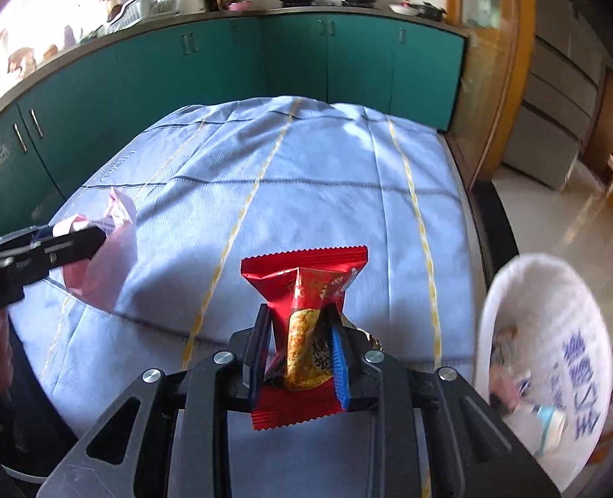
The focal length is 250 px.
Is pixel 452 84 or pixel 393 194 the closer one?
pixel 393 194

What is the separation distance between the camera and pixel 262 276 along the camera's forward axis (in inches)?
4.13

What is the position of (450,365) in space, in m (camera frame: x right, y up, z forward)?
(0.092, -0.074, 0.124)

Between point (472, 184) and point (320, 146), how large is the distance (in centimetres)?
105.4

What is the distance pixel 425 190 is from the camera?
224mm

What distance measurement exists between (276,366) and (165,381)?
1.94 inches

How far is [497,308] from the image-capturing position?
0.153 metres

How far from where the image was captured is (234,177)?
0.245 metres

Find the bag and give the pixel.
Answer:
(550, 349)

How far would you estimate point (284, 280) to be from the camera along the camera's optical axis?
104 mm

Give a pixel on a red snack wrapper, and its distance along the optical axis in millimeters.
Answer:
[307,286], 100 millimeters

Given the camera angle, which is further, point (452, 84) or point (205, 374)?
point (452, 84)

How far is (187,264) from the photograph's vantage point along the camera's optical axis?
17.5 centimetres

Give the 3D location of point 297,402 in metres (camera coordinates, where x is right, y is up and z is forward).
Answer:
(-0.004, -0.065, 0.089)

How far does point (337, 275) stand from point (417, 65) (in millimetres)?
1598

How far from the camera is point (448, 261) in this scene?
0.564 feet

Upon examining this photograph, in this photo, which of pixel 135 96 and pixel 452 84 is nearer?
pixel 135 96

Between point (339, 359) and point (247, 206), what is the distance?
0.168 metres

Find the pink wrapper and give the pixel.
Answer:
[104,246]

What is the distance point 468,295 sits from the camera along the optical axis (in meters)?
0.153
